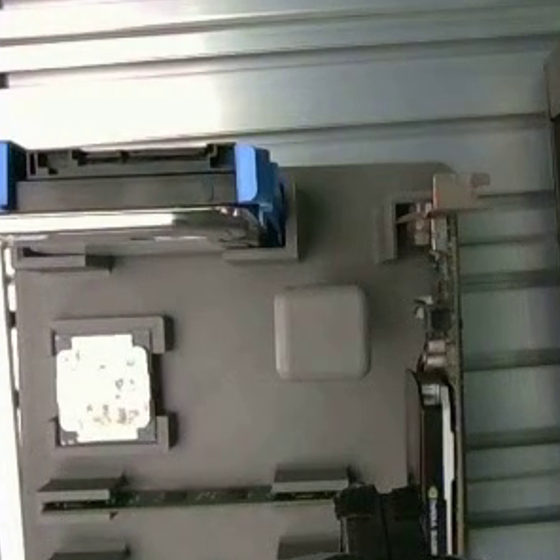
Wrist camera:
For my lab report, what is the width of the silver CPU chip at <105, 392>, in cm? 4.4
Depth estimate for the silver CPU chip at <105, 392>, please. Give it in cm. 34.9
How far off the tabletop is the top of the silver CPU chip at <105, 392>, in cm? 2.0
